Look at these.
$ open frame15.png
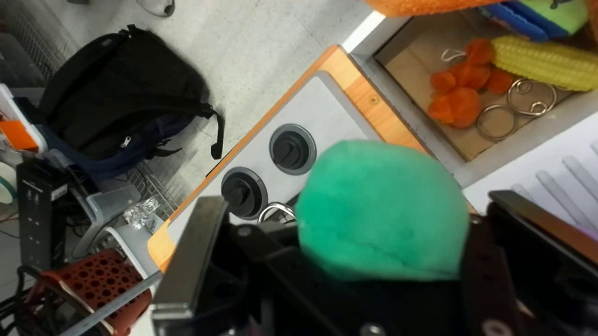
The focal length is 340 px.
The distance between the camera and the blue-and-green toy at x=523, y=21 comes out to 0.250m.
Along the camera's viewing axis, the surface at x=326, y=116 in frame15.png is 0.308m out.
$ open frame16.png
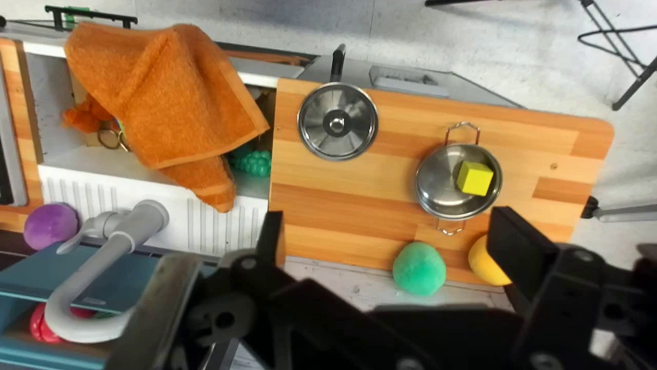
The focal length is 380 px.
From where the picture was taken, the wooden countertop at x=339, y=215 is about 0.559m away.
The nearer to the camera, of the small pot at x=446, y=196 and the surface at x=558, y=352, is the surface at x=558, y=352.
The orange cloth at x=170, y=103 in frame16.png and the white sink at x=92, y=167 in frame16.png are 0.187m apart.
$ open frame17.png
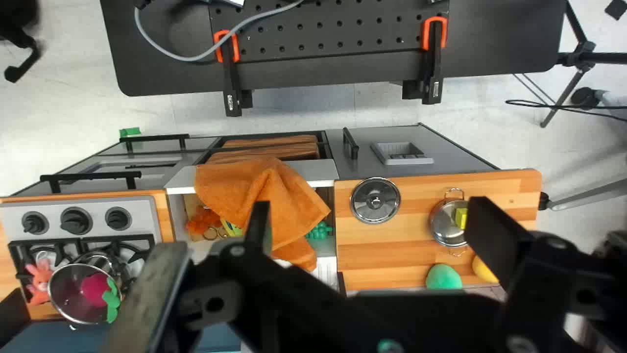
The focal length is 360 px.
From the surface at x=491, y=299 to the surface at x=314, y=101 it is 1.250m.
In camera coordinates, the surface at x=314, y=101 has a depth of 1.305m.
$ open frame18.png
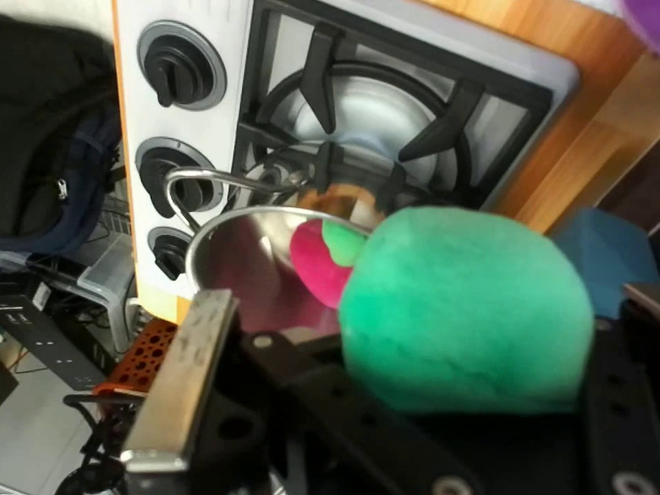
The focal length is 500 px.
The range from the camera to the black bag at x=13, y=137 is 0.928m.
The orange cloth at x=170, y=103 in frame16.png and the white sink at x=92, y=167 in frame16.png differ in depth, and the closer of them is the orange cloth.
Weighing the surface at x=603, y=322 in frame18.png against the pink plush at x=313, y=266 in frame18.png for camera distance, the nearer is the surface at x=603, y=322 in frame18.png.
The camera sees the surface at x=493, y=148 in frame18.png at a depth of 0.238m.
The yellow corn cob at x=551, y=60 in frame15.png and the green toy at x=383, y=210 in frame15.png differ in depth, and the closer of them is the green toy.
